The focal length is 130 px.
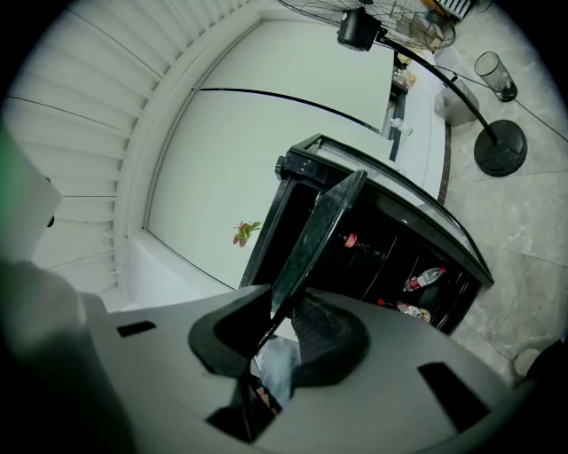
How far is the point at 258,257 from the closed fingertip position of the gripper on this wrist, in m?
0.235

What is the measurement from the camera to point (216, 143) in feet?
3.246

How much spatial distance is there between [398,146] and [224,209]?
155.6 centimetres

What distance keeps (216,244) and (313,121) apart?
1274 mm

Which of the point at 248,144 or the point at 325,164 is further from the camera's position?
the point at 248,144

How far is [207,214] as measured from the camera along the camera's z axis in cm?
105.3

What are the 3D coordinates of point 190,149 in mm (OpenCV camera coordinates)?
(-903, -717, 1039)

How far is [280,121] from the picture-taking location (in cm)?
90.7

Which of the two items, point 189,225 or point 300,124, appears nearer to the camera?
point 300,124

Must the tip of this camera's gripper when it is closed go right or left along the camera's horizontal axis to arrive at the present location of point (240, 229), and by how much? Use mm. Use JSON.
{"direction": "left", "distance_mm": 170}

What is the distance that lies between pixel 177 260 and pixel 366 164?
169.6cm

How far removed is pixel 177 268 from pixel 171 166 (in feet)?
3.426

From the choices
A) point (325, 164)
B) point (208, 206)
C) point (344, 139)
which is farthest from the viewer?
point (208, 206)

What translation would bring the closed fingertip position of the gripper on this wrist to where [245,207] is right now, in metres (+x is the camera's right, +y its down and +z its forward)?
(-0.287, -0.179, 0.885)

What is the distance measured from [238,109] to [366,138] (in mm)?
1108

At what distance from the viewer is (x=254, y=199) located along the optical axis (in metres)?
0.975

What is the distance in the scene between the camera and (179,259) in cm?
116.8

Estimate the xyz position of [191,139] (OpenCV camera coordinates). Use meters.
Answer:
(-0.912, -0.827, 1.032)

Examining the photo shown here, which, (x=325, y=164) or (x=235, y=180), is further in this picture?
(x=235, y=180)

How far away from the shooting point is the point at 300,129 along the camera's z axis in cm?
89.4

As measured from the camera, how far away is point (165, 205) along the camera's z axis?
1147 mm

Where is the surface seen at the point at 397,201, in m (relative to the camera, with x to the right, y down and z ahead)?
(0.228, -0.044, 0.221)

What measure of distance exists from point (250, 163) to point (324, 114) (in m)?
0.709

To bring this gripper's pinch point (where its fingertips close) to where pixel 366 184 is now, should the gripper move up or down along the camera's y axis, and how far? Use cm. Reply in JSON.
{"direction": "up", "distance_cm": 12.7}

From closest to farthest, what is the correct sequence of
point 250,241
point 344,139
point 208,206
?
point 250,241 → point 344,139 → point 208,206

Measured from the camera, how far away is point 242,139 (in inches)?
37.55

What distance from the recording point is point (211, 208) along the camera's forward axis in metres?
1.041
